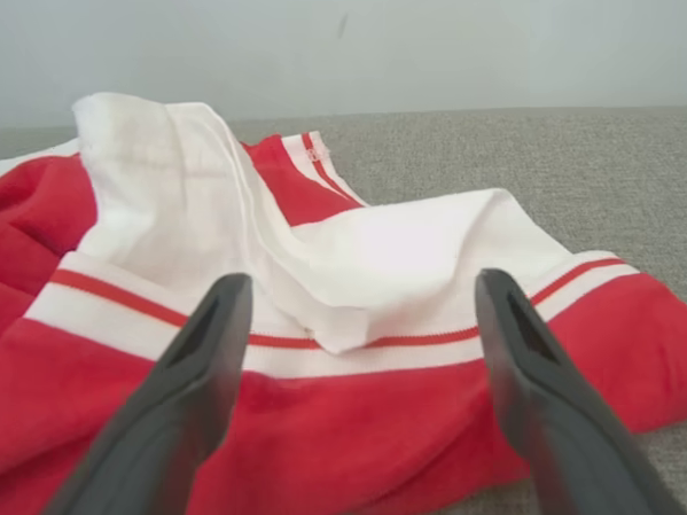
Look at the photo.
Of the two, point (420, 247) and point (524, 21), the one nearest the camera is point (420, 247).
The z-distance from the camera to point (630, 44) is 38 cm.
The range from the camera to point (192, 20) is 42 cm.
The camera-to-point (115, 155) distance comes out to 14 cm.
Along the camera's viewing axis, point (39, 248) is 15 cm out.
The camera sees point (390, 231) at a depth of 17 cm.
